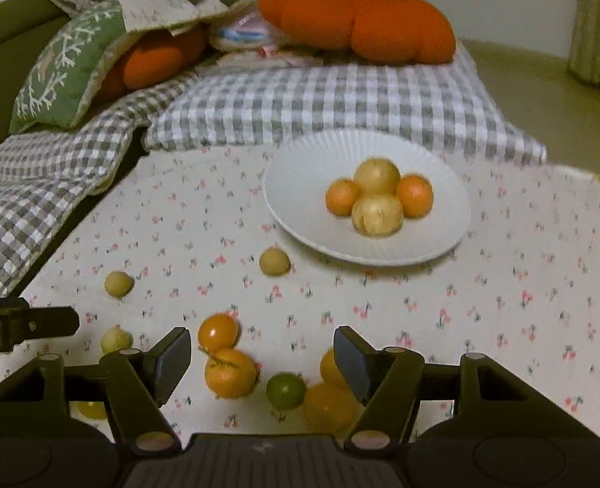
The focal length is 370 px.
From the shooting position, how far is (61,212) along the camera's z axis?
0.43m

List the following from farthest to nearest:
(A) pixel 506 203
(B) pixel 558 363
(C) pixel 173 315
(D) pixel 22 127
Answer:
1. (D) pixel 22 127
2. (A) pixel 506 203
3. (C) pixel 173 315
4. (B) pixel 558 363

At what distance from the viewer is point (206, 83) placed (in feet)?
1.96

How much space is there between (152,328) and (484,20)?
7.982ft

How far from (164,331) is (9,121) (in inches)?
33.30

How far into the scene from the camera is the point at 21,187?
466 millimetres

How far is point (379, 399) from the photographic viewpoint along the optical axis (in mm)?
72

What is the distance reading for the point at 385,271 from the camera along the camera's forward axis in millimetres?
336

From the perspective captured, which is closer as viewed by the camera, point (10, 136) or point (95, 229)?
point (95, 229)

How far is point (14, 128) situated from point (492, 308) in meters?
1.01

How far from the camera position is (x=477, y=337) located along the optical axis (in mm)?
275

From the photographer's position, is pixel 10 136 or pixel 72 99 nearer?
pixel 72 99

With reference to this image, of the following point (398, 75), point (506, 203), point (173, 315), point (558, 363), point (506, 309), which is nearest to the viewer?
point (558, 363)

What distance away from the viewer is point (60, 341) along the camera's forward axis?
315 mm

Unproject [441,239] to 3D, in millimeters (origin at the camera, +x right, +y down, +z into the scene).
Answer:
(134, -4, 327)

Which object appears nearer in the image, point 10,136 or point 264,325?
point 264,325

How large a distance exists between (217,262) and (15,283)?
285mm

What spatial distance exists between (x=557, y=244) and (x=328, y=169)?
27.8 centimetres

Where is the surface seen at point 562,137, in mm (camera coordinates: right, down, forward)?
(1131, -450, 1212)

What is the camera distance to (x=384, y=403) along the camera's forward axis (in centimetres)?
7.0

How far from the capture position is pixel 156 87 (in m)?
0.66

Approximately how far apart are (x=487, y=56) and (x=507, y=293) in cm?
226.2

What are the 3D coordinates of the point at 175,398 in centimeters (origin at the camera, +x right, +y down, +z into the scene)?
(-9.9, 12.6, 26.6)
